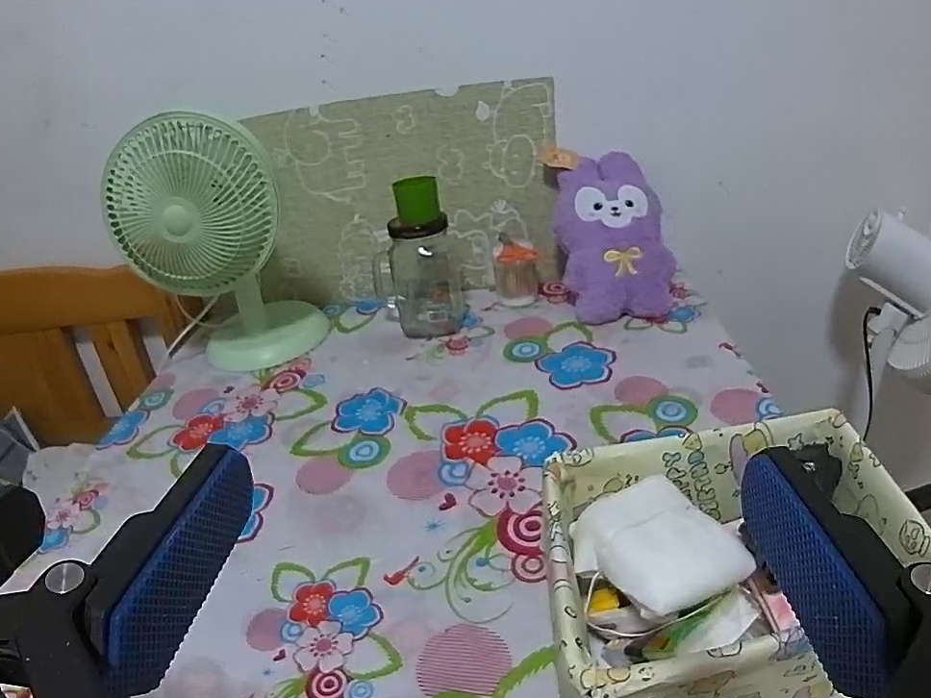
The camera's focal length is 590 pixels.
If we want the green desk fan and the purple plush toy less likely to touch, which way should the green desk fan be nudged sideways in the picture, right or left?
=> left
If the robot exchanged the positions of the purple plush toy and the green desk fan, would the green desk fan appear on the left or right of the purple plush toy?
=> right
